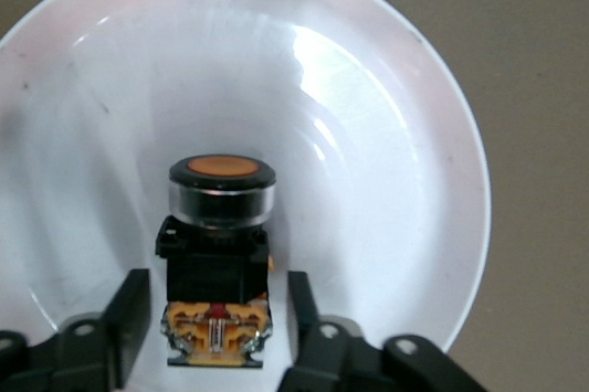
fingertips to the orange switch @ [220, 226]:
4.8 cm.
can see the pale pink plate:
True.
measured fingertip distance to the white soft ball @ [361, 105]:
Can't see any white soft ball.
